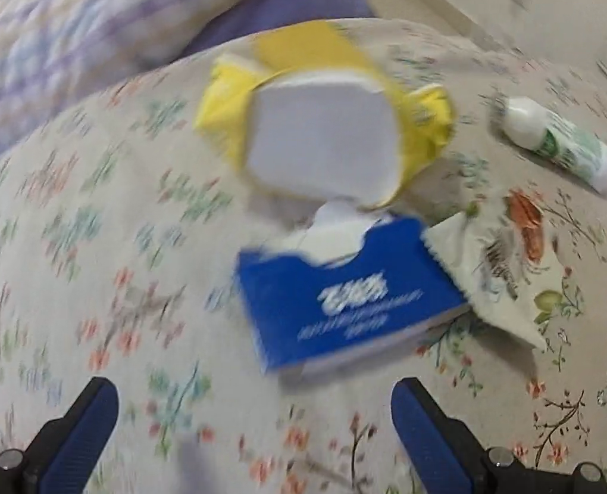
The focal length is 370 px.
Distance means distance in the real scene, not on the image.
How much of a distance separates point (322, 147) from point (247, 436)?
12.9 centimetres

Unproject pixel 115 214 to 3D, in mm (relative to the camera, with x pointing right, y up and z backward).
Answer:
(-111, 22, -198)

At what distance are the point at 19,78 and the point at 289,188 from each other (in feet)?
1.14

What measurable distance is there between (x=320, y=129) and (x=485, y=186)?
0.388ft

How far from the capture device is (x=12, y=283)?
17.7 centimetres

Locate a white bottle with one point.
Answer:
(560,145)

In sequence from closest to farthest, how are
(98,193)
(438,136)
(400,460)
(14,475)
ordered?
1. (14,475)
2. (400,460)
3. (438,136)
4. (98,193)

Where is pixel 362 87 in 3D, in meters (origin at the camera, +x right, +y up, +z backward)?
(0.025, 0.065, -0.138)

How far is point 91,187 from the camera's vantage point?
21.2 cm

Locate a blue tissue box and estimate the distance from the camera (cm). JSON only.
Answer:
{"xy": [352, 303], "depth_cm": 14.5}

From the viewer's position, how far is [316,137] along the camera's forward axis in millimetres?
158

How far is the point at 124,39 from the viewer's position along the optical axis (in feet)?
0.86

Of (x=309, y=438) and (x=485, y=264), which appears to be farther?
(x=485, y=264)

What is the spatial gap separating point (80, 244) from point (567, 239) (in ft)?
0.98

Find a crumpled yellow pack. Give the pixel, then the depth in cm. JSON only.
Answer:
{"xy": [328, 130], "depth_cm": 15.5}

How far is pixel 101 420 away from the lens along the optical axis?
0.09 m

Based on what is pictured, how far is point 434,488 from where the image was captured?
76mm

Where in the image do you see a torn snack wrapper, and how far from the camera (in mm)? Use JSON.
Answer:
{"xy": [501, 261], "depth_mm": 160}

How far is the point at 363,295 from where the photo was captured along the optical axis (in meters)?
0.15

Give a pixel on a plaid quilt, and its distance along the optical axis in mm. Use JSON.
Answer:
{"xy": [1, 88], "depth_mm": 280}

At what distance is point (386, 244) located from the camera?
160mm

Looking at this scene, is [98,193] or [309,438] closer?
[309,438]
